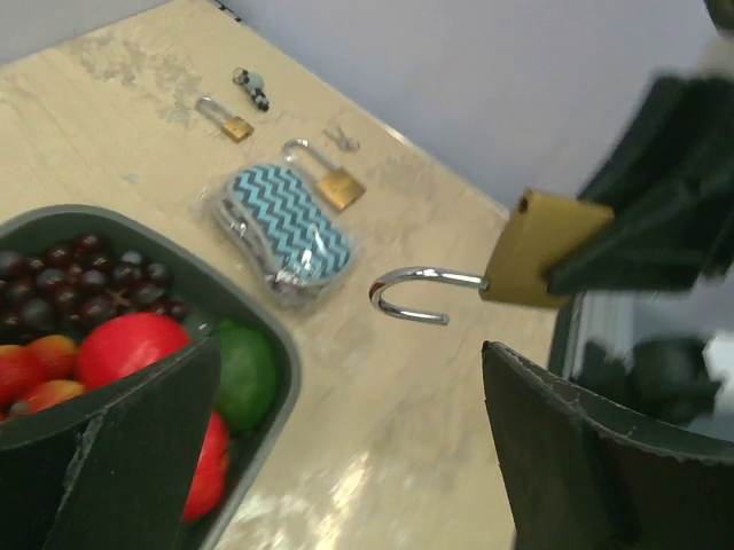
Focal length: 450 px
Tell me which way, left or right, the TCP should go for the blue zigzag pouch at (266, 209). left
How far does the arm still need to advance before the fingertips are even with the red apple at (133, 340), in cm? 9.4
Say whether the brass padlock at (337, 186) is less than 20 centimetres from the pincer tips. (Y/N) N
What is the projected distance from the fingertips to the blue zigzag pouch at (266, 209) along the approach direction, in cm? 26.2
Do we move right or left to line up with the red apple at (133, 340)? left
